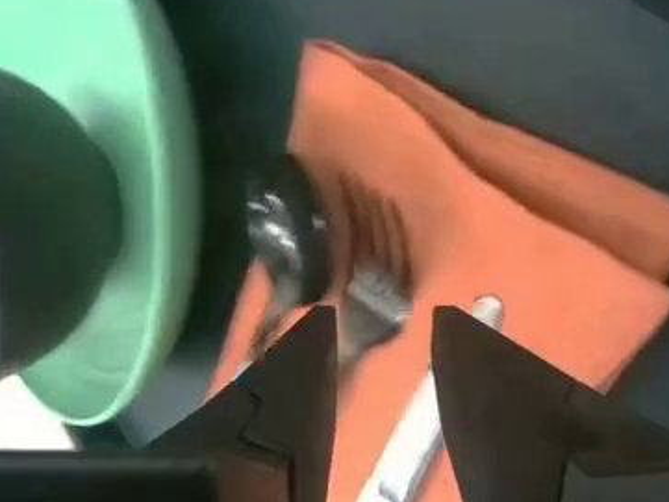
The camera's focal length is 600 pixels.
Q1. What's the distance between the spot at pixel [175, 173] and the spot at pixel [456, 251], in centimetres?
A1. 10

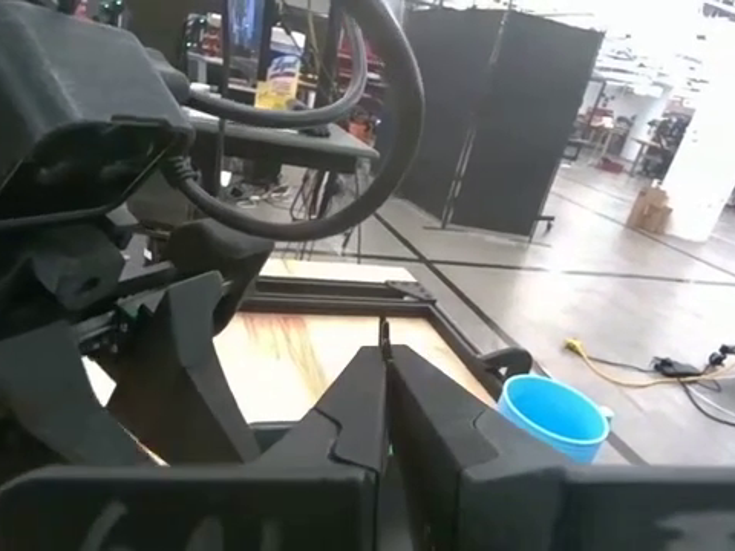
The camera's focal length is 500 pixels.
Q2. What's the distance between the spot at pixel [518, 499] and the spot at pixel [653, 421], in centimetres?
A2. 268

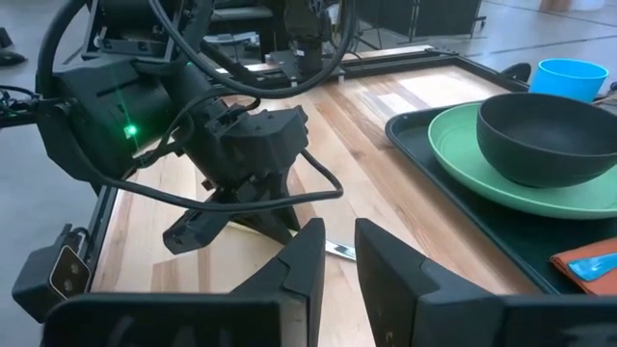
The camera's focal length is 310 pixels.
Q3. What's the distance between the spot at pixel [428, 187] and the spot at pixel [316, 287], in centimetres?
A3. 36

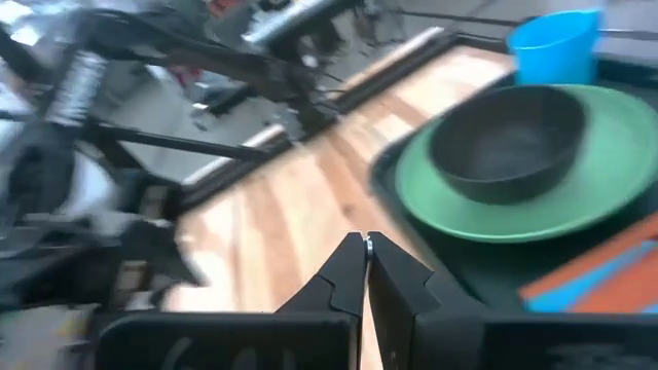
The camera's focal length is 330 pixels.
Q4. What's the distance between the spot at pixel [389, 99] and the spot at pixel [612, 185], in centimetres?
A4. 44

